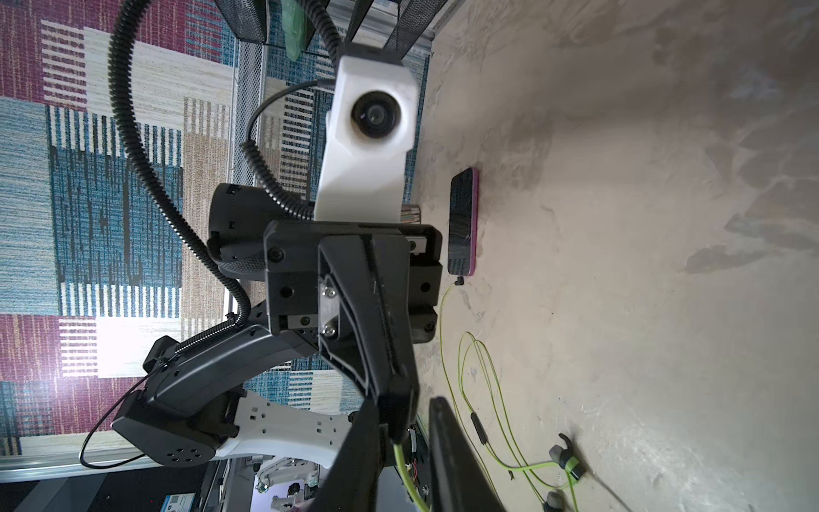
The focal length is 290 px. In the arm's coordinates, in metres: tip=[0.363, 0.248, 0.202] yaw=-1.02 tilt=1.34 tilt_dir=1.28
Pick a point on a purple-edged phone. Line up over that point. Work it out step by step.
Purple-edged phone: pixel (465, 182)
Where the gripper would land: (406, 417)
Gap right in the image ≈ -0.223 m, after correcting for the viewing angle (in raw pixels, the point is right of the landing spot)
Gap up in the image ≈ 0.261 m
Image right, in the arm's axes = (cos(yaw), sin(yaw)) = (cos(-1.02), sin(-1.02)) = (0.523, -0.852)
Image up, in the arm's axes = (-sin(yaw), cos(yaw)) = (0.852, 0.523)
Move = gap right × image right + gap up × image up = -0.223 × (0.523, -0.852) + 0.261 × (0.852, 0.523) = (0.106, 0.326) m
New position = tip + move = (0.363, 0.248) + (0.106, 0.326) = (0.469, 0.574) m
Length of the move = √(0.106² + 0.326²) = 0.343 m
Lined up to begin with (within 0.02 m)? 0.343 ≥ 0.02, so no
